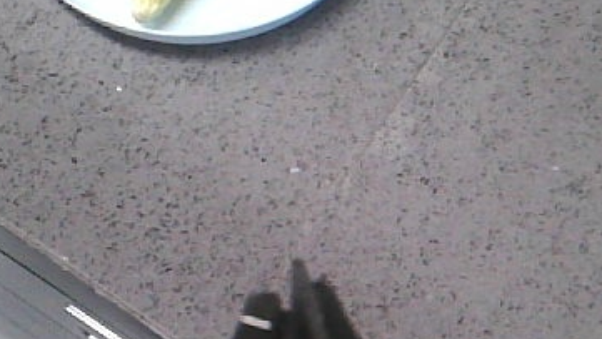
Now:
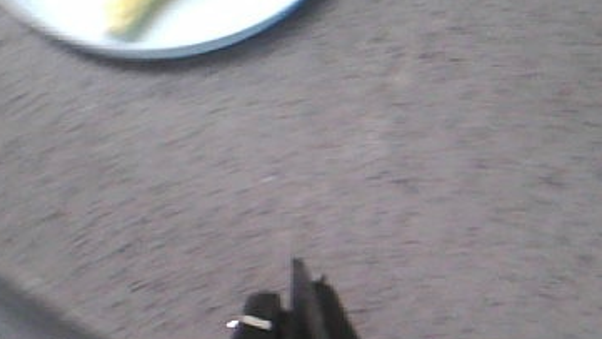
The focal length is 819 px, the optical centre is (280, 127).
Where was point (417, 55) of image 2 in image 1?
[444, 53]
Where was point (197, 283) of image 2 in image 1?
[220, 272]
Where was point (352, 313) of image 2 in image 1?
[371, 309]
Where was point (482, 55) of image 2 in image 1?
[510, 57]
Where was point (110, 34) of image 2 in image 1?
[139, 18]
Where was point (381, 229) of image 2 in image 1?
[403, 227]
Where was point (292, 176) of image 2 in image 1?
[317, 170]
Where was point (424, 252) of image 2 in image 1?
[445, 253]
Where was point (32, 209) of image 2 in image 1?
[59, 191]
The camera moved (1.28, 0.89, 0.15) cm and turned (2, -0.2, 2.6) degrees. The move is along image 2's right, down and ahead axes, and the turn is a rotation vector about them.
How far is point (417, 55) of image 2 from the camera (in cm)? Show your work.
In image 1: (444, 53)
Lens distortion: small
Without the rotation = (444, 53) rotated by (-2, 0.2, -2.6) degrees = (444, 74)
Shift in x = 444 − 417 = 27 px
Pixels from centre = 444 − 280 = 164 px
Depth = (focal length × move right − pixels from centre × move ahead) ÷ shift = (819 × 1.28 − 164 × 0.15) ÷ 27 = (1048.32 − 24.6) ÷ 27 = 1023.72 ÷ 27 = 37.9 cm
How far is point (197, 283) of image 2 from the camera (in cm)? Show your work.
In image 1: (220, 272)
Lens distortion: small
Without the rotation = (220, 272) rotated by (-2, 0.2, -2.6) degrees = (230, 304)
Shift in x = 230 − 197 = 33 px
Pixels from centre = 230 − 280 = -50 px
Depth = (focal length × move right − pixels from centre × move ahead) ÷ shift = (819 × 1.28 − (-50) × 0.15) ÷ 33 = (1048.32 − (-7.5)) ÷ 33 = 1055.82 ÷ 33 = 32.0 cm
